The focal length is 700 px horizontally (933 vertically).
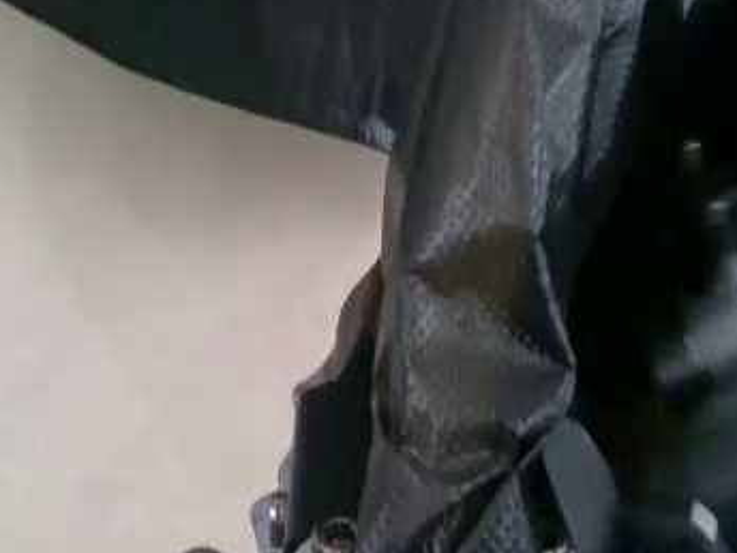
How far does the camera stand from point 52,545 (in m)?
0.464

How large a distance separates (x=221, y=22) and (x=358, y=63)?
2.90 inches

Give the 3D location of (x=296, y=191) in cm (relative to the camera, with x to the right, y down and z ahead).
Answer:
(-4.4, -3.8, 42.6)

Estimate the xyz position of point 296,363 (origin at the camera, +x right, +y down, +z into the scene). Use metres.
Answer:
(-0.049, 0.045, 0.473)

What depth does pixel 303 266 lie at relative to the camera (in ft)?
1.464

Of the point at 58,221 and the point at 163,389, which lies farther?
the point at 163,389

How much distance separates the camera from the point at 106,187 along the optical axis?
1.266 ft

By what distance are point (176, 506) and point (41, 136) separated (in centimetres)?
22.2

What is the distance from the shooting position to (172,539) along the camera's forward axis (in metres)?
0.497

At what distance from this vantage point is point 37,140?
0.364 metres

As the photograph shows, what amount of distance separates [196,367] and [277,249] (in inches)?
3.18

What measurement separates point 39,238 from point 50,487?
140 mm

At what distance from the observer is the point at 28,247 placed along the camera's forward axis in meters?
0.382

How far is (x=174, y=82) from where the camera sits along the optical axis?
0.297 m

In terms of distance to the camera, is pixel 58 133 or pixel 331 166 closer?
pixel 58 133

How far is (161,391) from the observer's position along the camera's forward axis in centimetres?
44.7

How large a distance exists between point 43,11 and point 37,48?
7.0cm

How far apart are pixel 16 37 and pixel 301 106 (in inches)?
5.72

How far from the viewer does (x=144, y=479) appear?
0.469 meters

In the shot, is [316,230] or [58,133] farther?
[316,230]

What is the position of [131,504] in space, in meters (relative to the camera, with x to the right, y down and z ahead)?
(-0.168, 0.121, 0.474)
